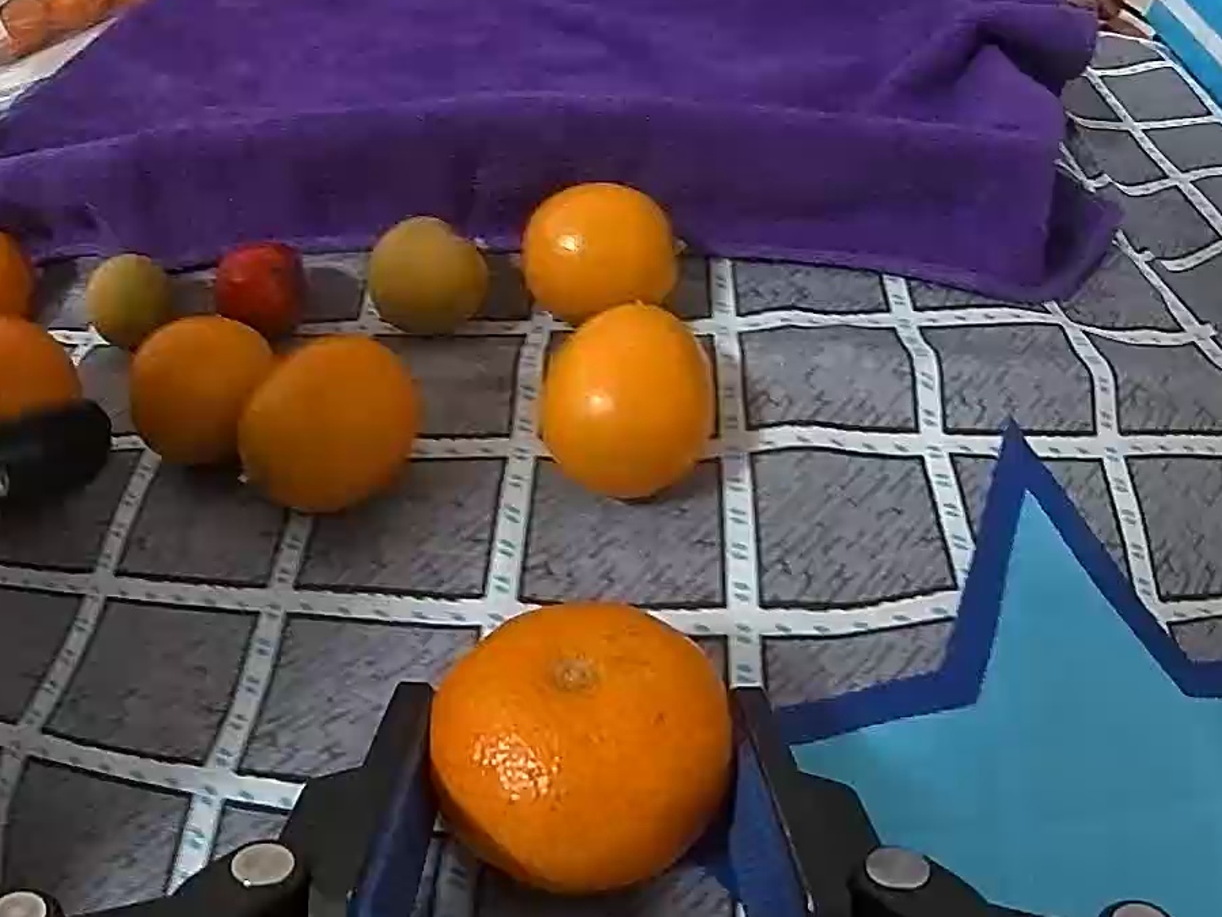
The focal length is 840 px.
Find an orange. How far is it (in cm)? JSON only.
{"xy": [581, 727], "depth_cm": 9.6}
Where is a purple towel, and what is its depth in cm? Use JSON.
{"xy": [823, 90], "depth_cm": 22.9}
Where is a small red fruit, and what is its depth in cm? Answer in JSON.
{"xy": [258, 280], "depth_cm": 18.2}
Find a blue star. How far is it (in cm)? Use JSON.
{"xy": [1065, 764], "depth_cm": 11.7}
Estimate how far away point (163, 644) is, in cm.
14.3
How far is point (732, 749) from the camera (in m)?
0.103
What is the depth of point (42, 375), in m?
0.160
